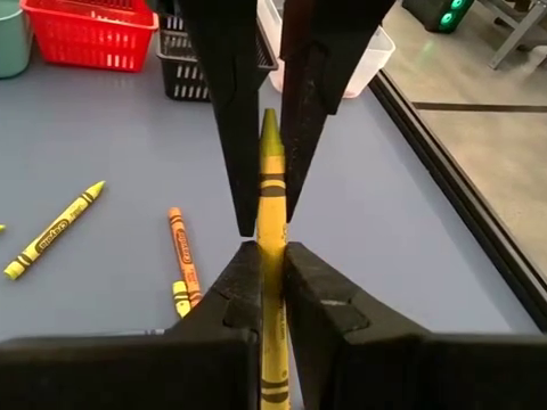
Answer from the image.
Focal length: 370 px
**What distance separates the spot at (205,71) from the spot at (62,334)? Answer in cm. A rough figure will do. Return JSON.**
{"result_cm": 19}

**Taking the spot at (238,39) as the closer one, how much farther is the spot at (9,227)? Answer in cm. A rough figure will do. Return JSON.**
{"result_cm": 14}

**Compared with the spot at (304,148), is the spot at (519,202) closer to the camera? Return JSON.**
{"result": false}

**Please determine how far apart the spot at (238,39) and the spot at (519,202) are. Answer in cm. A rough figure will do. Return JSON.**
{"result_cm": 217}

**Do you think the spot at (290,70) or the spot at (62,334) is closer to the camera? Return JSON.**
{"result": "spot at (290,70)"}

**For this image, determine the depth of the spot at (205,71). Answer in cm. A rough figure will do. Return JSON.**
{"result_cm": 9}

